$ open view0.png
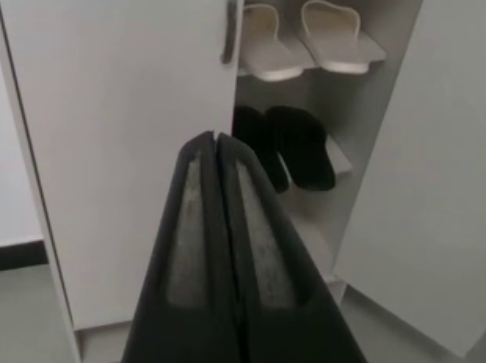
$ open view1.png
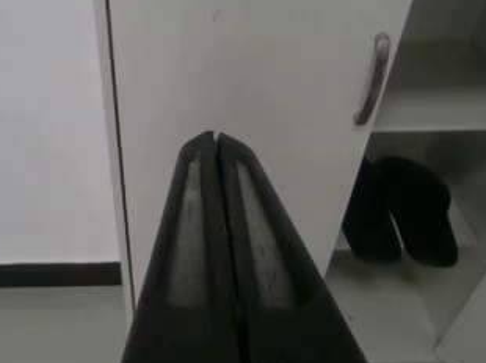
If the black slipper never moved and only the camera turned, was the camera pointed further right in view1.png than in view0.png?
No

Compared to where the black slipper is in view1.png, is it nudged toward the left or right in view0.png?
Left

